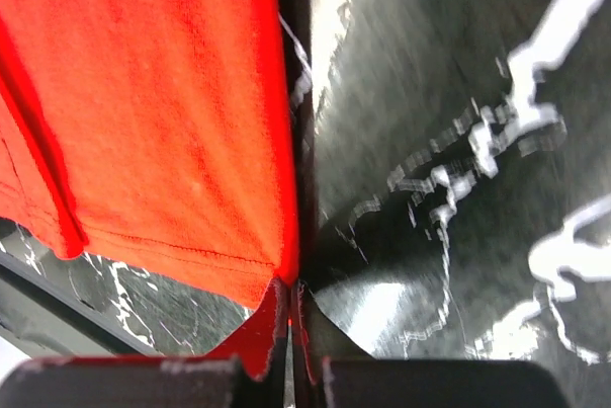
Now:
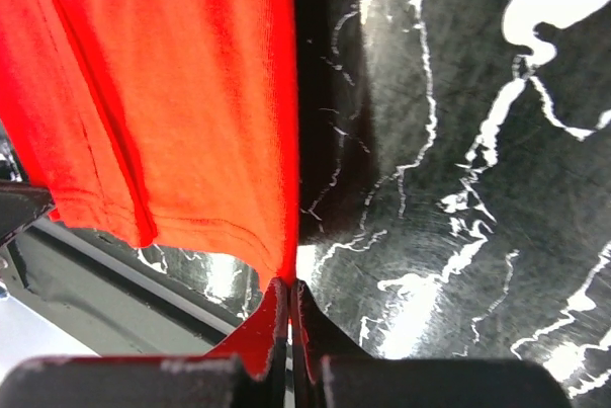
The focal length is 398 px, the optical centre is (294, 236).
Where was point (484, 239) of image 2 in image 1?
hidden
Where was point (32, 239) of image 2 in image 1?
[3, 282]
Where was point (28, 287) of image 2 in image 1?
[0, 321]
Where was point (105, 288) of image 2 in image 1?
[82, 338]
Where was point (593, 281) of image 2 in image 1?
out of view
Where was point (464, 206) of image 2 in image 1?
hidden
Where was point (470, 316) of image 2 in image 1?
out of view
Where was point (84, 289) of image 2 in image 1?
[59, 334]
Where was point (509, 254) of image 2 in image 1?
out of view
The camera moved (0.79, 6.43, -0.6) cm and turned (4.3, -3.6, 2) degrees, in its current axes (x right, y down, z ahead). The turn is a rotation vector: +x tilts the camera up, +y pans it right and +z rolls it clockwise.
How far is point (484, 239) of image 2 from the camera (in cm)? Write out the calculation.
In image 1: hidden, so can't triangulate
Depth by eye ~ 13.8 cm
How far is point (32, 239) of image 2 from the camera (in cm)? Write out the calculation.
In image 1: (3, 282)
Lens distortion: small
Corrected for the turn = (3, 282) rotated by (-4.3, 3.6, -2) degrees = (39, 319)
Parallax in y = 319 - 239 = 80 px
Pixels from centre = 319 - 236 = 83 px
Depth = (focal length * move down - pixels from centre * move ahead) / parallax = (398 * 6.43 - 83 * (-0.6)) / 80 = (2559.14 - (-49.8)) / 80 = 2608.94 / 80 = 32.6 cm
